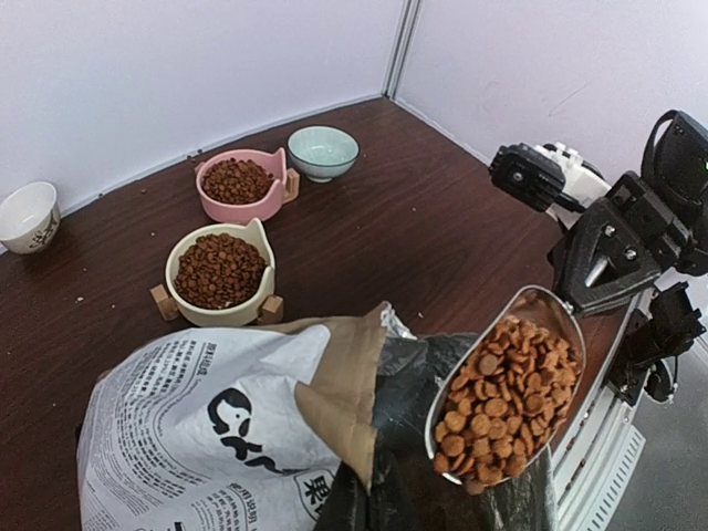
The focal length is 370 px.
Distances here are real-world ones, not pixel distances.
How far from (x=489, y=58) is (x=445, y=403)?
742 mm

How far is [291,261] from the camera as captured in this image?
1.582 ft

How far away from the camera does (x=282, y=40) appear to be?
0.567 meters

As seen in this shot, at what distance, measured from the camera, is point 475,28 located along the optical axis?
0.628 metres

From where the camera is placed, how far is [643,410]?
1.412 feet

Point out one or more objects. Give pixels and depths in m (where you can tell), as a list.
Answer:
- scoop (539,304): 0.178 m
- bag (211,410)

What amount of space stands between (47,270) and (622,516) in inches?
33.29

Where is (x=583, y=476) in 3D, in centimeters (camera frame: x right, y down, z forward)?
(27.4, 24.9, 36.3)

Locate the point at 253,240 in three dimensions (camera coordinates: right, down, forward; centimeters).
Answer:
(-13.1, -4.3, 43.2)

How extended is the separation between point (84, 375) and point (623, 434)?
0.696 metres

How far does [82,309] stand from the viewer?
378 mm

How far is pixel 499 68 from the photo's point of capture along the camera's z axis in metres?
0.642

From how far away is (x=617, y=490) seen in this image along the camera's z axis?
13.89 inches

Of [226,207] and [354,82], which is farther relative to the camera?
[354,82]

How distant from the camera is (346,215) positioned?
0.554m

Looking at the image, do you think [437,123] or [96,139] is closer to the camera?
[96,139]

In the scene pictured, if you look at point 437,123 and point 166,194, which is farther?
point 437,123

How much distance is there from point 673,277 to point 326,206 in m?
0.658
